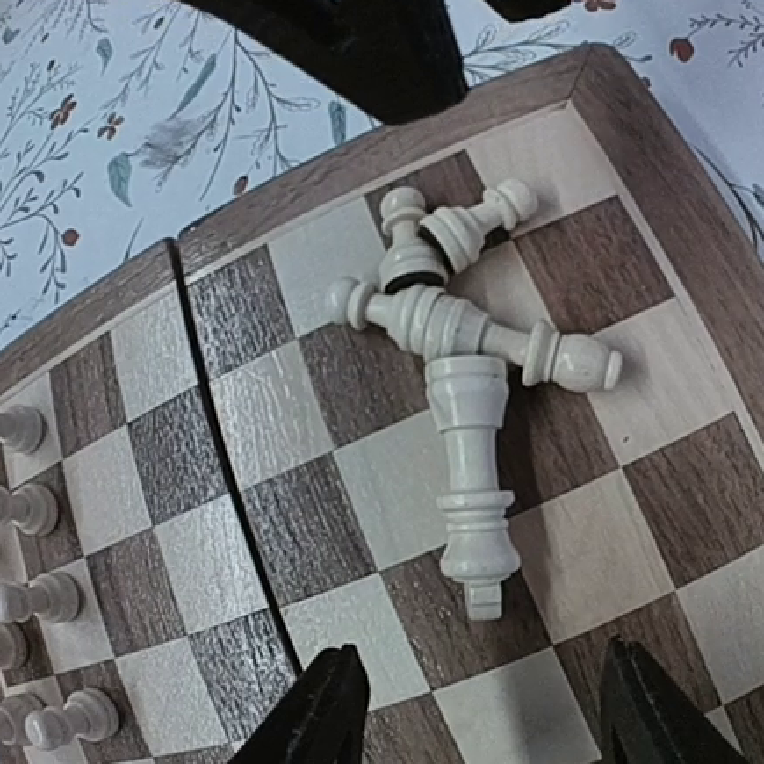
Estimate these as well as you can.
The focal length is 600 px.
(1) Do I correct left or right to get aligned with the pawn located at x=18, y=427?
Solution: left
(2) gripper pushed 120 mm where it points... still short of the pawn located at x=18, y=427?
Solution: no
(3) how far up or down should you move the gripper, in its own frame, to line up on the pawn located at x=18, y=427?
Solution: 7 mm up
